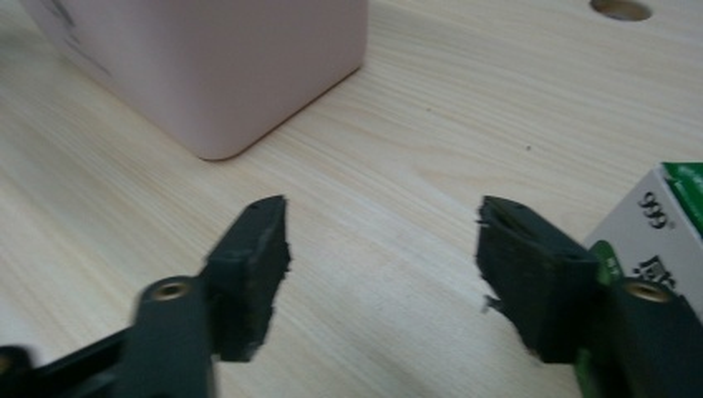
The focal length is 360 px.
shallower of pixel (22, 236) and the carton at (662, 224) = The carton at (662, 224).
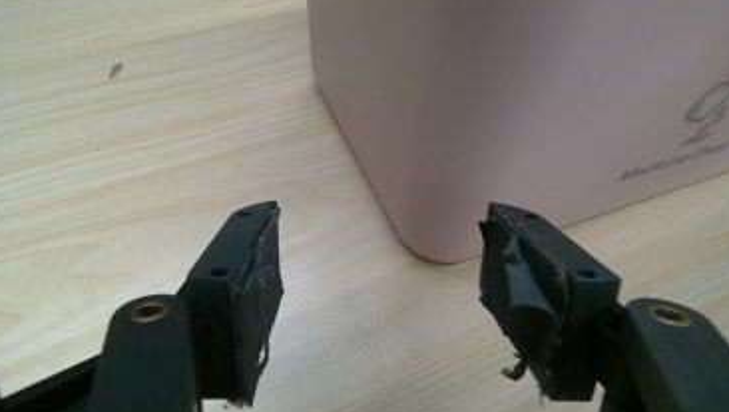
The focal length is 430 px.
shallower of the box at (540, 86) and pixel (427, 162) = The box at (540, 86).
